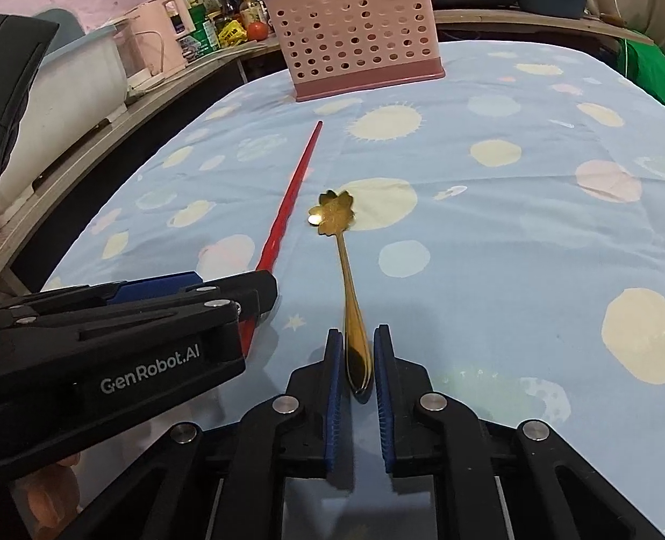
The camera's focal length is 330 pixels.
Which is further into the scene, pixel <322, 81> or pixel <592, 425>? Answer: pixel <322, 81>
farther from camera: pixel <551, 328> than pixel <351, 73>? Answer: no
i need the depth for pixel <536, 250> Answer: 0.134 m
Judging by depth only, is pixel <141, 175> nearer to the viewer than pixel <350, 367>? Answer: no
